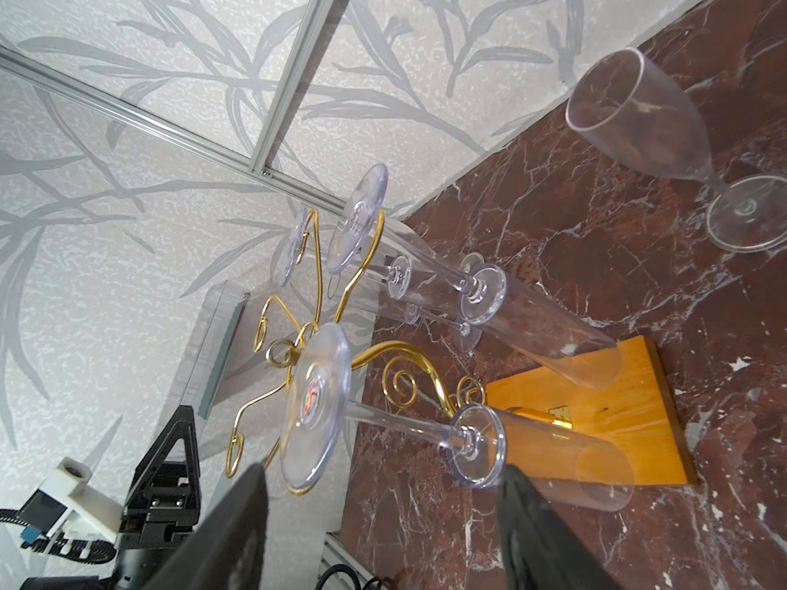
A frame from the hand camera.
The gripper tips — how far from the stem at <451, 437>, in metres? A rough figure will do.
0.15
